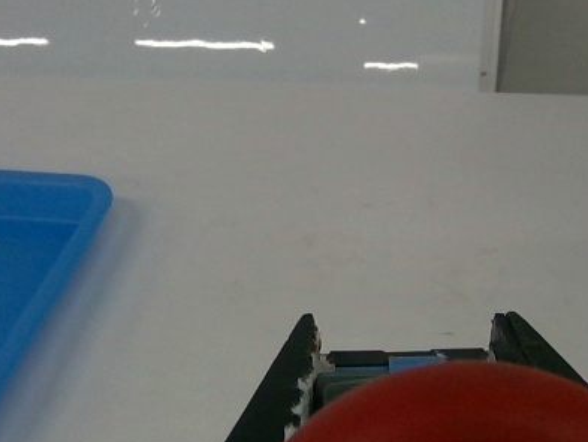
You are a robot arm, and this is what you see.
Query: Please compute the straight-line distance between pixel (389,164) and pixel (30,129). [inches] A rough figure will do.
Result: About 13 inches.
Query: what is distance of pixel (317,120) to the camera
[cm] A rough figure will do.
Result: That's 59 centimeters.
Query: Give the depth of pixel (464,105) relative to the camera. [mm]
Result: Depth: 602 millimeters.
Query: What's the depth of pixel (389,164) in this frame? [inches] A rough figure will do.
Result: Maybe 21 inches.
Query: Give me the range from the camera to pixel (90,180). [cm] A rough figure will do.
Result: It's about 46 centimeters away.
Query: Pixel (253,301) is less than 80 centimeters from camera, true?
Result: Yes
